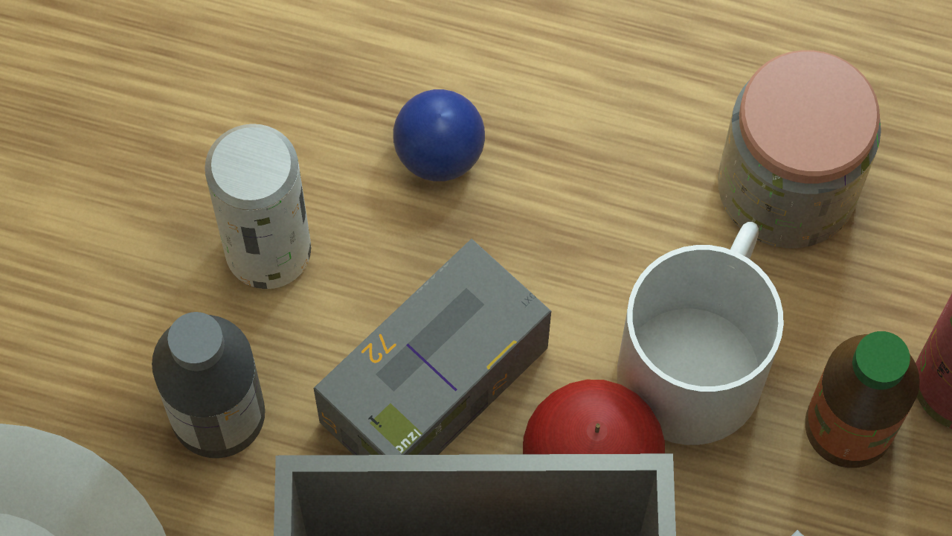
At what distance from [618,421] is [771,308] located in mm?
110

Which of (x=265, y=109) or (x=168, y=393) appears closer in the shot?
(x=168, y=393)

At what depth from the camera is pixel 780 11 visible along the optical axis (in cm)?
156.6

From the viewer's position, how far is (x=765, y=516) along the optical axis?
1.444 meters

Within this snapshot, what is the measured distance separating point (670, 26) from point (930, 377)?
29.4 cm

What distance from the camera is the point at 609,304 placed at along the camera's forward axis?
1.492 metres

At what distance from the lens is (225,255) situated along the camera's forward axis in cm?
148.0

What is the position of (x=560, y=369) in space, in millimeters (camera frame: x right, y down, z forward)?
(51, 61, 1476)

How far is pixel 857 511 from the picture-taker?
144.5 centimetres

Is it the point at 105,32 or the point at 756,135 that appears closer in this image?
the point at 756,135

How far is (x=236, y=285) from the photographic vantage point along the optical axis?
149.5 cm

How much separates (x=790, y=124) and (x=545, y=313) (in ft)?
0.588

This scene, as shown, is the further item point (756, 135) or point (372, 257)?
point (372, 257)

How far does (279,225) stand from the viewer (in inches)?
55.33

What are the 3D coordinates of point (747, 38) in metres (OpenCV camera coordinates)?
(0.173, -0.147, 1.559)

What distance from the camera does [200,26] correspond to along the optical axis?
156.0cm

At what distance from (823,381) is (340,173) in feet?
1.103
